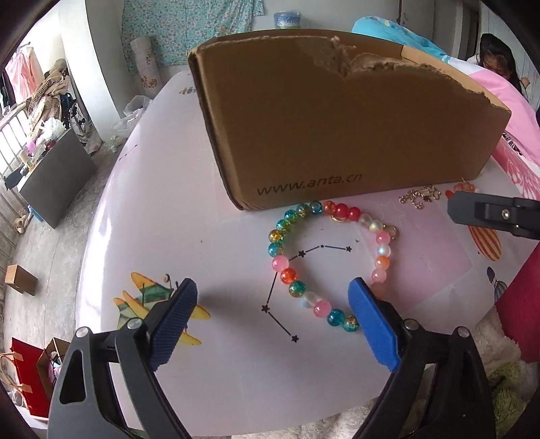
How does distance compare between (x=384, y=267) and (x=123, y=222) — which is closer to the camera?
(x=384, y=267)

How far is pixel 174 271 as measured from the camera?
0.410ft

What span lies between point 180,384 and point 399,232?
17.5 cm

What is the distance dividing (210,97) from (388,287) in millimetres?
142

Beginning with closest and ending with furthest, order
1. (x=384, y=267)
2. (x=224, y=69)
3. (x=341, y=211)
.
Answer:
(x=224, y=69), (x=384, y=267), (x=341, y=211)

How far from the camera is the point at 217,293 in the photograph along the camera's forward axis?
117 mm

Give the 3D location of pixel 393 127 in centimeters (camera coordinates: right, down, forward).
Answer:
(7.8, -6.4, 10.3)

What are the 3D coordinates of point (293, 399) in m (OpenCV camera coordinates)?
(0.012, 0.089, 0.081)

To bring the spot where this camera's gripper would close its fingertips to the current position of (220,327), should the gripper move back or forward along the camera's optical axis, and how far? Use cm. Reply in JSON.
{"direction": "back", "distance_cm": 2.5}

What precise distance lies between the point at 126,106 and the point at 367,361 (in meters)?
1.881

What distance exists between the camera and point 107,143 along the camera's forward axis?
3.905 ft

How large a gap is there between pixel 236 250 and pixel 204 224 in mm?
33

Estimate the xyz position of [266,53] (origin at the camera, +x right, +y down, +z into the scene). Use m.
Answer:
(-0.002, -0.070, 0.062)

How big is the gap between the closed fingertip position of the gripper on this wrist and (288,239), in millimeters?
30

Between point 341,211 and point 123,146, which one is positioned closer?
point 341,211

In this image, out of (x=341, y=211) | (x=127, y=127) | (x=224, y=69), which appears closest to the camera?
(x=224, y=69)

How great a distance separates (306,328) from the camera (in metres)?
0.104

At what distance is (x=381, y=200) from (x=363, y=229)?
1.42 inches

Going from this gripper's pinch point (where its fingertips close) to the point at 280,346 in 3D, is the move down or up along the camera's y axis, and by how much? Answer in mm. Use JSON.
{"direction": "down", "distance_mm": 29}

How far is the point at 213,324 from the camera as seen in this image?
10.6cm

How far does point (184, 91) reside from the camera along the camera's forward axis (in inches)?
13.04

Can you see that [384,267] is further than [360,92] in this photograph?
Yes

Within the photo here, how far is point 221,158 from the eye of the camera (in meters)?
0.106

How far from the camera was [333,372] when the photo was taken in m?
0.088

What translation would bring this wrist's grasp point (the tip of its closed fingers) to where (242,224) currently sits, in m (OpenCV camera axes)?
(-0.019, -0.037, 0.013)

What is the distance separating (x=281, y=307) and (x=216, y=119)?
0.103 metres

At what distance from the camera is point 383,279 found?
0.374 feet
